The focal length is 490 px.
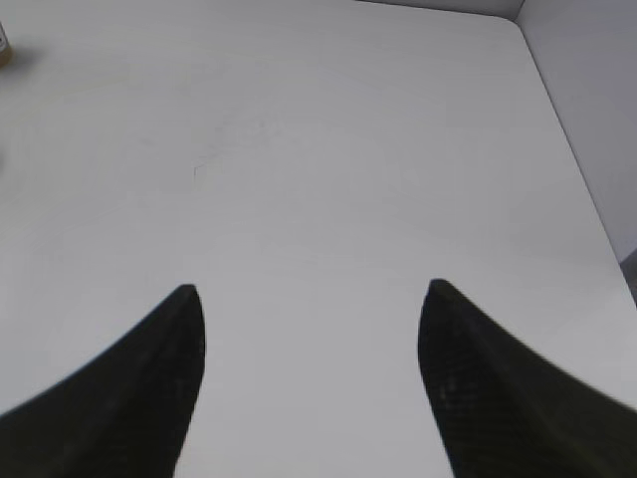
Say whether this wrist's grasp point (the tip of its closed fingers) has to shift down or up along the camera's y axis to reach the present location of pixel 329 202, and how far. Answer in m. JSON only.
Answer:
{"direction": "up", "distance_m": 0.041}

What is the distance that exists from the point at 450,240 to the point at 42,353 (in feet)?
1.015

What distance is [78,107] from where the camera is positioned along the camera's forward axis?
460 mm

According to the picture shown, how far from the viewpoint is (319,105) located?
498 millimetres

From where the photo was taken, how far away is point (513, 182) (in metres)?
0.457

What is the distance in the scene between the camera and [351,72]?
536 mm

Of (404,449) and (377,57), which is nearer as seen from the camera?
(404,449)

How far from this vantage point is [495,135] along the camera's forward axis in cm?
49.5

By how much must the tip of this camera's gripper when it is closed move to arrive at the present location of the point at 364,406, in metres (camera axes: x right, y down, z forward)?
(0.030, 0.095, 0.196)

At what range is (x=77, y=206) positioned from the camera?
39.1cm

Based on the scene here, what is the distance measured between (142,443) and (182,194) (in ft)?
1.133

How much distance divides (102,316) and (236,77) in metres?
0.284

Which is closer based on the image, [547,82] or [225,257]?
[225,257]

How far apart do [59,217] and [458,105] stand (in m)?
0.394

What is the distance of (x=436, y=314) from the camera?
4.25 inches

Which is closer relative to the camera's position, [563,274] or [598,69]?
[563,274]

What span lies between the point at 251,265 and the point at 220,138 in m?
0.142

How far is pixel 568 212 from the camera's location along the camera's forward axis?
44.1 centimetres

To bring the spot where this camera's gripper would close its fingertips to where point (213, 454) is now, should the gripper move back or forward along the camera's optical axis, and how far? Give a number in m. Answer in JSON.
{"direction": "forward", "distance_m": 0.171}

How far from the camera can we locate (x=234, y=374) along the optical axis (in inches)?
12.66

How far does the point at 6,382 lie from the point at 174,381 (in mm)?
275

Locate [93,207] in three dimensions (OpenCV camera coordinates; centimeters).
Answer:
(-18.1, -1.1, 39.2)

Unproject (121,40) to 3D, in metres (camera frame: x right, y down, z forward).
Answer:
(-0.213, -0.194, 0.529)

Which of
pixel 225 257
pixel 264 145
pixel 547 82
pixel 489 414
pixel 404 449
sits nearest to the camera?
pixel 489 414

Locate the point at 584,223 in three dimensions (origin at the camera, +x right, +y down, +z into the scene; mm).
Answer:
(233, 2, 434)

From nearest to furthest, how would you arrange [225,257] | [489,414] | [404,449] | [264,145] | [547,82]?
[489,414]
[404,449]
[225,257]
[264,145]
[547,82]

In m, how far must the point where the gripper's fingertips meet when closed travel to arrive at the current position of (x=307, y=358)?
0.223
